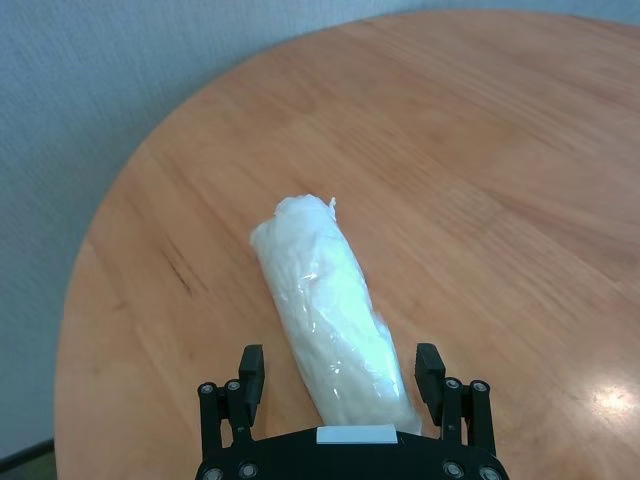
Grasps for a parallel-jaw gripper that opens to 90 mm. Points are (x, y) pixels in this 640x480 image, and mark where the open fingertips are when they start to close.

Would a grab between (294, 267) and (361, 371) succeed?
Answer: No

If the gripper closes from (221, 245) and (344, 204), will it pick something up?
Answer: No

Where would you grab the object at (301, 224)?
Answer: [[261, 338], [384, 292]]

